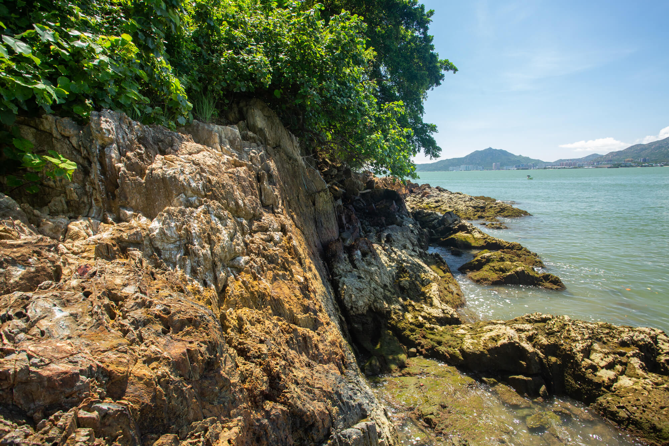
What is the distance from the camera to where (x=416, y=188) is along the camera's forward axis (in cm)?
3788

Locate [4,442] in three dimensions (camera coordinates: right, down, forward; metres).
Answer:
(-1.58, 1.05, 1.47)

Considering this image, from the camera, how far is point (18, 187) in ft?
9.53

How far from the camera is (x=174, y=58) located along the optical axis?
523 centimetres

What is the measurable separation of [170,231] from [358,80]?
621cm

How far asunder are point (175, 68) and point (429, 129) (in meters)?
16.3

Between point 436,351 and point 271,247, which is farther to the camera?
point 436,351

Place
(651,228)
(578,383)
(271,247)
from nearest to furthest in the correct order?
(271,247) < (578,383) < (651,228)

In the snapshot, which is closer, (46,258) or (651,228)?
(46,258)

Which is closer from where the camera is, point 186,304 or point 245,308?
point 186,304

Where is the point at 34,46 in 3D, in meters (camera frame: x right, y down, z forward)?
(-2.98, -1.76, 3.06)

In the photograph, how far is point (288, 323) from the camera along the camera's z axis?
401cm

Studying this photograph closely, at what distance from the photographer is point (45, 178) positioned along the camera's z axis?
2.99 m

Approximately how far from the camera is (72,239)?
2.81 m

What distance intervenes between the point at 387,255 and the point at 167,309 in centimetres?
756

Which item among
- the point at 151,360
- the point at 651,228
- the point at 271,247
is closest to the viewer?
the point at 151,360

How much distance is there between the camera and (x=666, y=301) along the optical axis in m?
10.2

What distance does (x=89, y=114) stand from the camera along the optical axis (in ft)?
10.8

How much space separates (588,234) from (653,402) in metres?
18.7

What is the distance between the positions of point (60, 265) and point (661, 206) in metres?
44.8

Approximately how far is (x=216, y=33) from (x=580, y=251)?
61.4ft

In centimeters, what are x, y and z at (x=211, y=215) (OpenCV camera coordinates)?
(-153, -10, 384)

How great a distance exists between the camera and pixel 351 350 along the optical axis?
6.12m
